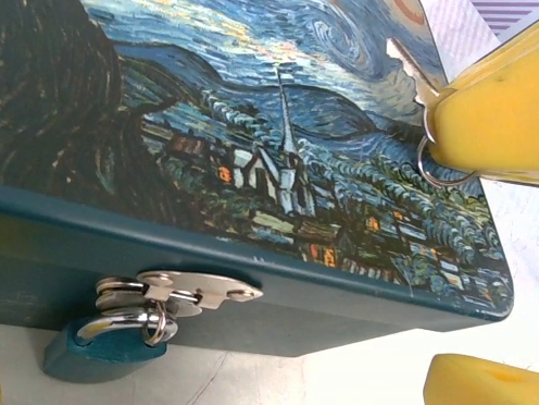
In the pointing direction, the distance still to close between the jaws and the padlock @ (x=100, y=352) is 5 millimetres.
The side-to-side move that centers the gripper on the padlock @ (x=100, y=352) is 25 millimetres left.
